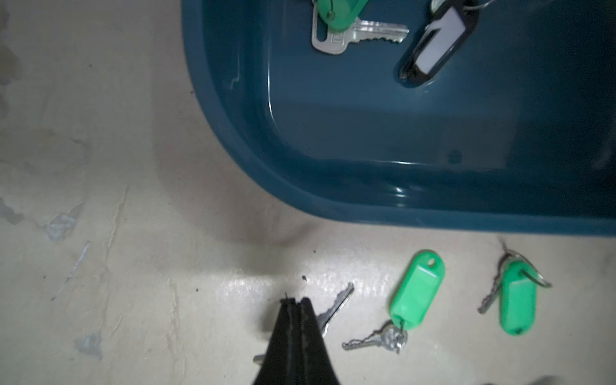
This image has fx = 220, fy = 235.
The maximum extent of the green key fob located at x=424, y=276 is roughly 4.9 centimeters.
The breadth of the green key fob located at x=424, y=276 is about 2.2 centimeters.
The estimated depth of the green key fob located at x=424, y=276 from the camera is 13.1 centimeters.
